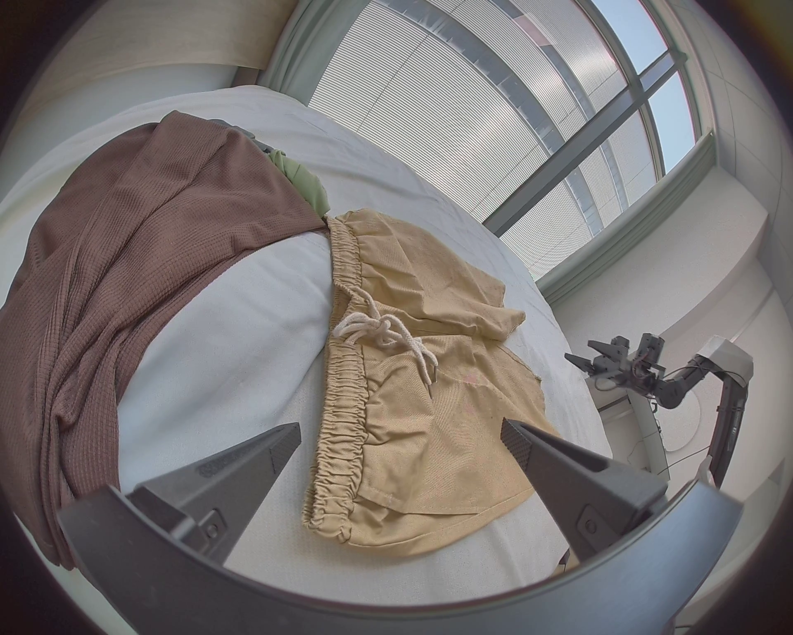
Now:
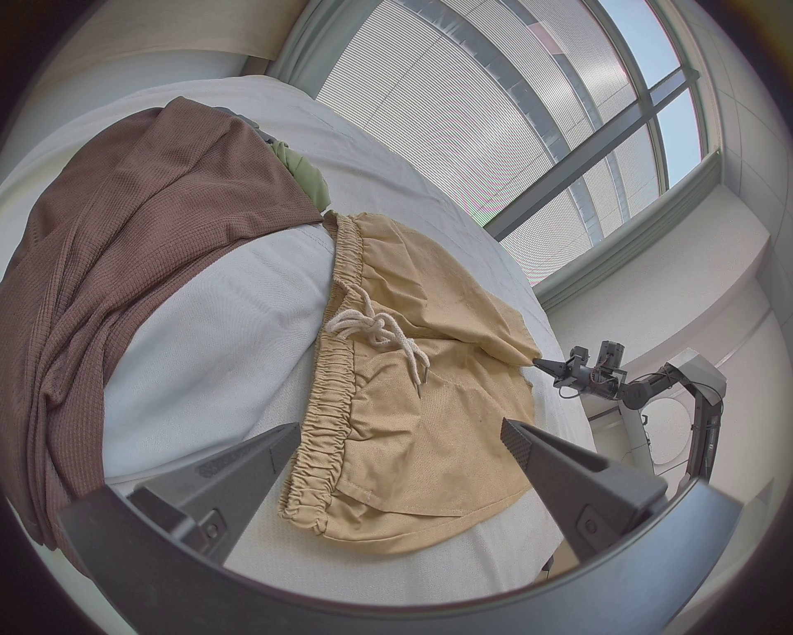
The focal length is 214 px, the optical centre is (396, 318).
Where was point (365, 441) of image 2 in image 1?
[383, 445]
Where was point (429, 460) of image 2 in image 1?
[444, 459]
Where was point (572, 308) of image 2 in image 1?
[576, 299]
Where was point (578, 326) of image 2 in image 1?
[583, 318]
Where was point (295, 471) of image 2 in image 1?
[317, 480]
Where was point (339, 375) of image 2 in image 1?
[351, 381]
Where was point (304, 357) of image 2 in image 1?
[314, 364]
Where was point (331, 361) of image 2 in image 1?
[341, 368]
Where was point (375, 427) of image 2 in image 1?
[391, 430]
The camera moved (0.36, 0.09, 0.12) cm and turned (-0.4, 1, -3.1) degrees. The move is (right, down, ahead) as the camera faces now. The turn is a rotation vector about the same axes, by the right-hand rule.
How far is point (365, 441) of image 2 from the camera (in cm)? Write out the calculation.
In image 1: (383, 445)
Lens distortion: too large to triangulate
Depth by eye ≈ 13.4 cm
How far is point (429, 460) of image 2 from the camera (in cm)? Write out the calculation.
In image 1: (444, 459)
Lens distortion: too large to triangulate
Depth by eye ≈ 19.1 cm
